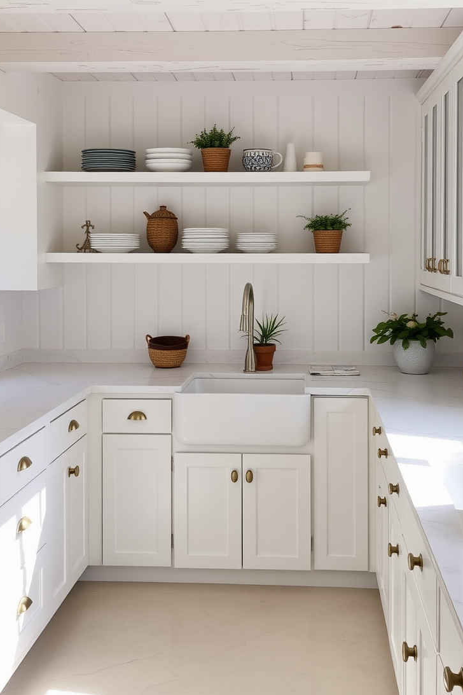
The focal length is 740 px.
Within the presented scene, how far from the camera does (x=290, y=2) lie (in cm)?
216

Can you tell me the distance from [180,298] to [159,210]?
477 millimetres

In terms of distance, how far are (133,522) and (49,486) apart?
631 millimetres

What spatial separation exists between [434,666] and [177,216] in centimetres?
270

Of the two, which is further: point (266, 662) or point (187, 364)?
point (187, 364)

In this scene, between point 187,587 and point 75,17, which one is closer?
point 75,17

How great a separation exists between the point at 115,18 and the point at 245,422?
5.56 ft

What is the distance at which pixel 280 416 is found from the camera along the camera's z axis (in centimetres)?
319

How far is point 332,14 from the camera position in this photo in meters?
2.59

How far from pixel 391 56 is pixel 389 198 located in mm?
1017

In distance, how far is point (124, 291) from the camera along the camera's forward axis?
3922mm

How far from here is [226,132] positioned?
3.77 meters

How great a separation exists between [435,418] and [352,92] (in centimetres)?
186

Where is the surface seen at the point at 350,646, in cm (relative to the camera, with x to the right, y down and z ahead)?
(45, 113, 286)

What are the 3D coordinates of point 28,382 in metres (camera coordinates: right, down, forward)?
(-0.91, 0.15, 3.37)

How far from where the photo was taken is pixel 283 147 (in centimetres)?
375

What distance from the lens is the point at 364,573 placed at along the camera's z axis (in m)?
3.38

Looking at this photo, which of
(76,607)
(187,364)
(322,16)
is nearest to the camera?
(322,16)

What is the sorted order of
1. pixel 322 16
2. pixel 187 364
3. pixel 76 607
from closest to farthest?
1. pixel 322 16
2. pixel 76 607
3. pixel 187 364

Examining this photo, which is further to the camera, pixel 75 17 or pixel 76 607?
pixel 76 607

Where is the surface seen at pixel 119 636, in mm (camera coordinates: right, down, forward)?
(-434, 1115, 2960)

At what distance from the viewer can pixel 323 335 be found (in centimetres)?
385

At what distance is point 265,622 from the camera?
10.1 ft
